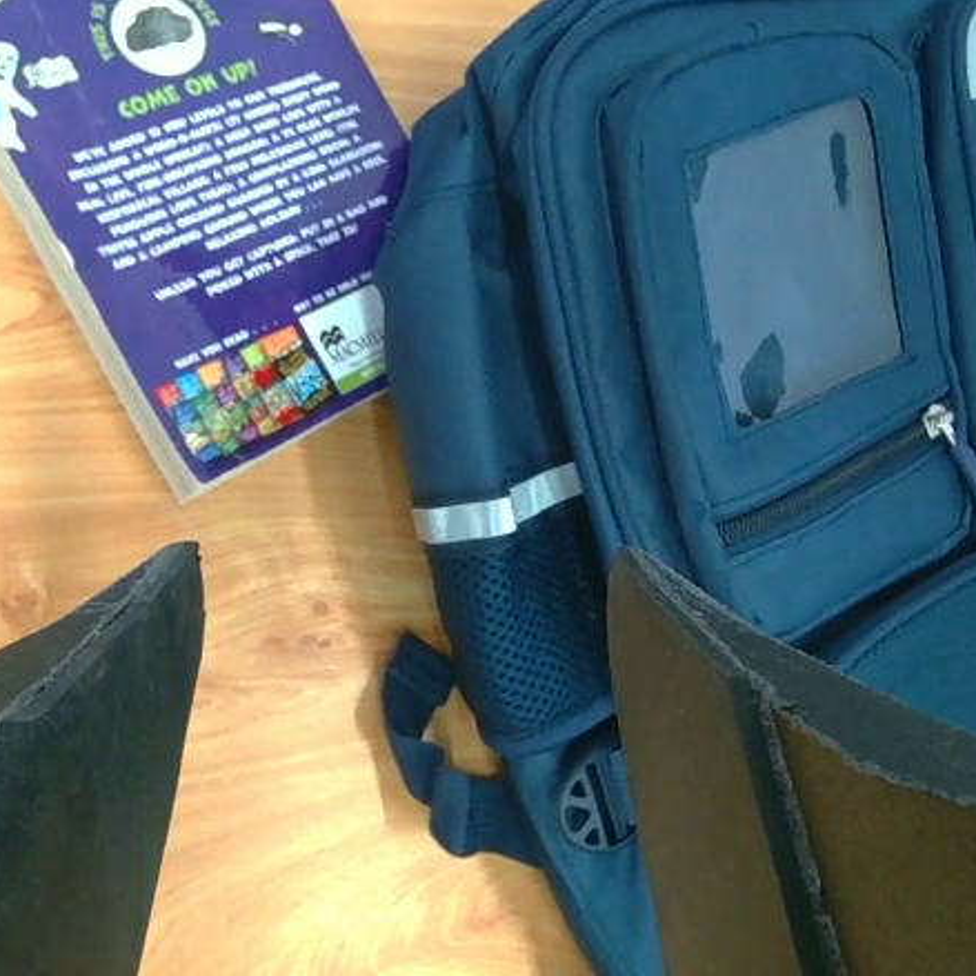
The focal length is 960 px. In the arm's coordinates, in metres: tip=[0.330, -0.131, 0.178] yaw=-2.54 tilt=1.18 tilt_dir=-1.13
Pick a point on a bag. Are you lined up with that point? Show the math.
Bag: at (792, 270)
Spot straight below the gripper: (214, 632)
Offset right in the picture: about 0.143 m
Offset up in the picture: about 0.102 m
Picture right, in the arm's axes = (cos(yaw), sin(yaw)) = (cos(-2.54), sin(-2.54)) = (-0.824, -0.566)
Picture up, in the arm's axes = (-sin(yaw), cos(yaw)) = (0.566, -0.824)
Move = offset right * picture right + offset up * picture up = 0.143 * (-0.824, -0.566) + 0.102 * (0.566, -0.824) = (-0.060, -0.165) m
Target = tip + move = (0.330, -0.131) + (-0.060, -0.165) = (0.270, -0.296) m
Distance to move = sqrt((-0.060)^2 + (-0.165)^2) = 0.176 m
Lined up (within 0.02 m)? 0.176 >= 0.02, so no
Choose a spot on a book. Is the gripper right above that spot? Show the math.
Book: at (143, 58)
Spot straight below the gripper: (214, 632)
Offset right in the picture: about -0.038 m
Offset up in the picture: about 0.176 m
Picture right, in the arm's axes = (cos(yaw), sin(yaw)) = (cos(-2.54), sin(-2.54)) = (-0.824, -0.566)
Picture up, in the arm's axes = (-sin(yaw), cos(yaw)) = (0.566, -0.824)
Move = offset right * picture right + offset up * picture up = -0.038 * (-0.824, -0.566) + 0.176 * (0.566, -0.824) = (0.131, -0.124) m
Target = tip + move = (0.330, -0.131) + (0.131, -0.124) = (0.461, -0.255) m
Distance to move = sqrt(0.131^2 + (-0.124)^2) = 0.180 m
Lined up (within 0.02 m)? 0.180 >= 0.02, so no
